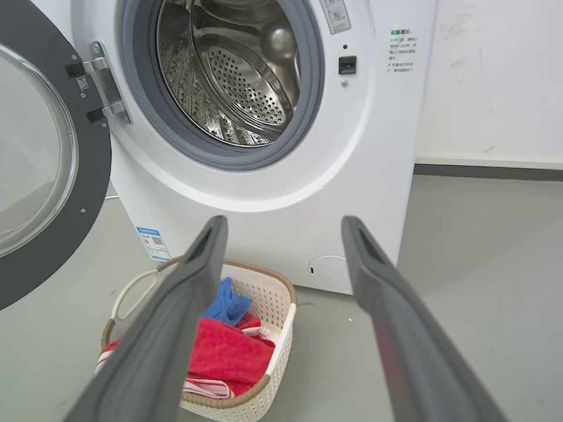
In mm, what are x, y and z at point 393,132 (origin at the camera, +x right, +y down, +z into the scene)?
(150, -106, 391)

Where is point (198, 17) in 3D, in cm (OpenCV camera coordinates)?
(-21.0, -48.9, 71.6)

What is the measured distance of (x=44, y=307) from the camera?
0.73m

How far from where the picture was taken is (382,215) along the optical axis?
0.48 m

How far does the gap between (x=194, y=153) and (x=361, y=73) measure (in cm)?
32.4

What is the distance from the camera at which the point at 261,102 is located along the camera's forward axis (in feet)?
2.65

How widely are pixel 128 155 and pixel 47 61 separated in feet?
0.65

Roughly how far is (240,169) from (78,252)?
71.0 cm

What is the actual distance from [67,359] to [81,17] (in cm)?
66.6

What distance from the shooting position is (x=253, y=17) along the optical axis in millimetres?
698

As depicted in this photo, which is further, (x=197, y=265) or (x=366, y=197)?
(x=366, y=197)

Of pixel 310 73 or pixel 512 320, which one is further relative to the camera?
pixel 512 320

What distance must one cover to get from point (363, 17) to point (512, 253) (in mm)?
682

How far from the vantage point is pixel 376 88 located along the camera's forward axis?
0.36 meters

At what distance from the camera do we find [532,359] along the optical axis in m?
0.51

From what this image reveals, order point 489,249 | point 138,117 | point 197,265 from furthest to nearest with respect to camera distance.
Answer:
point 489,249
point 138,117
point 197,265

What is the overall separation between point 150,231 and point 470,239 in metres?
0.82

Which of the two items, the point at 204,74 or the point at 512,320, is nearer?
the point at 512,320

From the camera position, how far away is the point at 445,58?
0.81 metres

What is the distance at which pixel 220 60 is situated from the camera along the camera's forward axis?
0.76 m

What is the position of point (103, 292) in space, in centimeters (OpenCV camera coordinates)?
(-46.9, 21.4, 75.4)

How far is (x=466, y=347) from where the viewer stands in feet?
1.76

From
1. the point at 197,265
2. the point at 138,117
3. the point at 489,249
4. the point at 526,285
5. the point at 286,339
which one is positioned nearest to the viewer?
the point at 197,265
